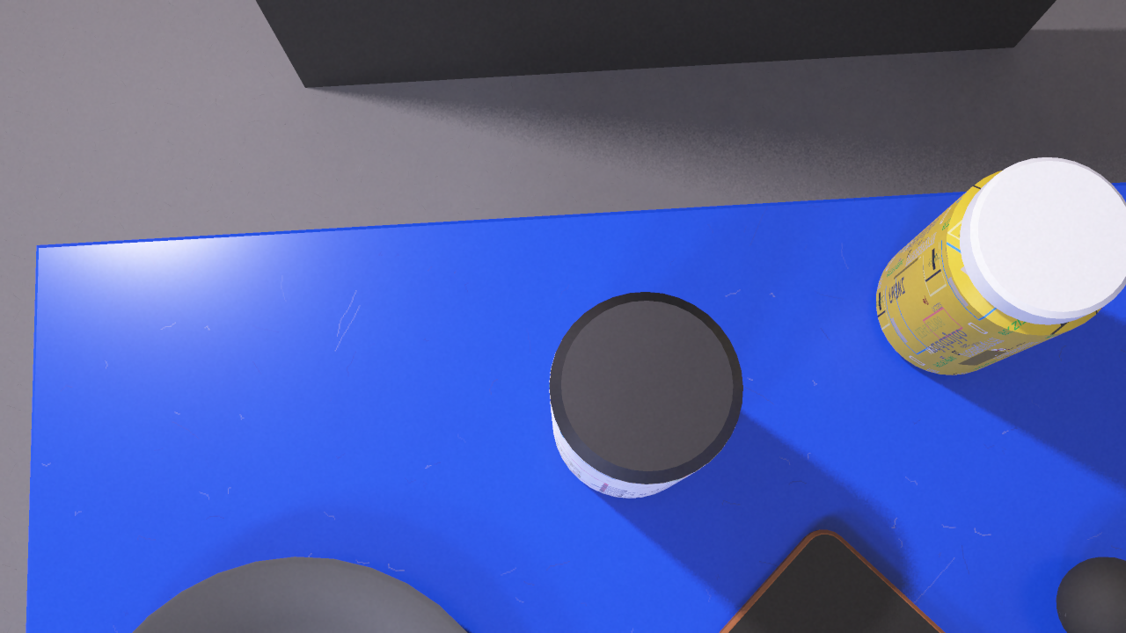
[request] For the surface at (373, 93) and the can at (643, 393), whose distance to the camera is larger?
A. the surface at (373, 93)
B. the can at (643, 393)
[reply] A. the surface at (373, 93)
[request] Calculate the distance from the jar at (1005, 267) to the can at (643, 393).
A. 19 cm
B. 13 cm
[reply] B. 13 cm
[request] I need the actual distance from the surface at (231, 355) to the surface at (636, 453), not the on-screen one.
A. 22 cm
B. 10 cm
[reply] A. 22 cm
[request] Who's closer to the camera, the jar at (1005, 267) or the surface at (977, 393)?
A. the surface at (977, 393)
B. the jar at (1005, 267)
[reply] B. the jar at (1005, 267)
